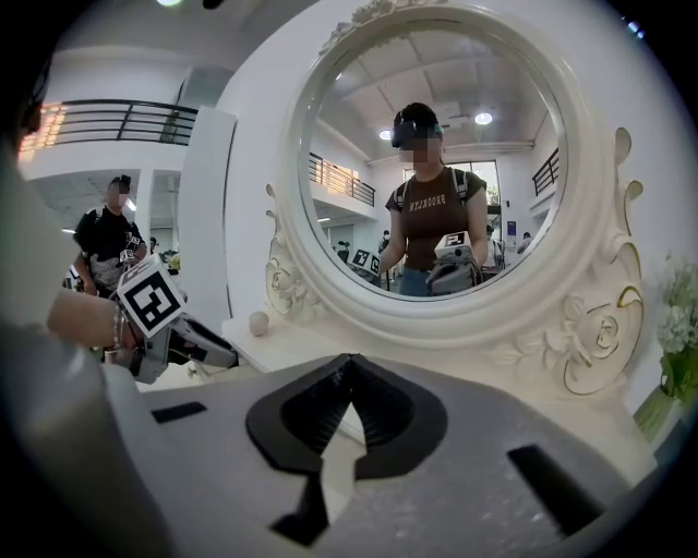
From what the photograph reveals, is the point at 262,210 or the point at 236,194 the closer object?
the point at 262,210

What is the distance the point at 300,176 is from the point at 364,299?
0.294 meters

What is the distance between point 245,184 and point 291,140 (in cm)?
41.1

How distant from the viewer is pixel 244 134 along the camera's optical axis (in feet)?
1.904

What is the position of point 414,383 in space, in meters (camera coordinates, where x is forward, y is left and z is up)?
(0.068, -0.031, -0.053)

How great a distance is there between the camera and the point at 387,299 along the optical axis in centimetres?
22.7

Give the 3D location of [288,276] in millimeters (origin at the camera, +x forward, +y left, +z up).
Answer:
(327, 130, -6)

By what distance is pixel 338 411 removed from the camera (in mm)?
84

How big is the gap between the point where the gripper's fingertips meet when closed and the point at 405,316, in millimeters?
110

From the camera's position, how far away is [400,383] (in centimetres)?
6.8

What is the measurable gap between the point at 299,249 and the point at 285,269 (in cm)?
7.4

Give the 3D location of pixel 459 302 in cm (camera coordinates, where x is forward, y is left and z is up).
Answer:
(16.3, -12.1, -3.3)

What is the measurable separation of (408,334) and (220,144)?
1.268 metres

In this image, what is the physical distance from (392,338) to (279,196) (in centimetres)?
33.7

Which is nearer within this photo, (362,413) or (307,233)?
(362,413)

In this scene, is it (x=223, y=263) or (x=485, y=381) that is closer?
(x=485, y=381)

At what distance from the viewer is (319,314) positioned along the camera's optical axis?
0.978 ft

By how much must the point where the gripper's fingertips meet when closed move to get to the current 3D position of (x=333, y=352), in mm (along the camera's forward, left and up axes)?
(149, 23, -78)

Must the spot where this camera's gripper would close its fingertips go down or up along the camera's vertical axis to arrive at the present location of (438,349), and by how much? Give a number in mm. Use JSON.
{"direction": "down", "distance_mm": 37}

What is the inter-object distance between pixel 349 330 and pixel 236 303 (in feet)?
2.631

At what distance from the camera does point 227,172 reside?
73.1 cm

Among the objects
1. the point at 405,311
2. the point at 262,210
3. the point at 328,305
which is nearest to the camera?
the point at 405,311

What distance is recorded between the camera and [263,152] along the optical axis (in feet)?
1.497

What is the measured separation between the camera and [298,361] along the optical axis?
0.743 ft

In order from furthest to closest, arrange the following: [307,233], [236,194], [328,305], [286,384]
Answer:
[236,194] > [307,233] > [328,305] > [286,384]

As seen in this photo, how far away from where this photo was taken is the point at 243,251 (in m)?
0.617

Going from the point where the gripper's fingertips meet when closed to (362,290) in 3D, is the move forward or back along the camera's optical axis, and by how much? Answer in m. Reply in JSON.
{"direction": "forward", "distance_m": 0.139}
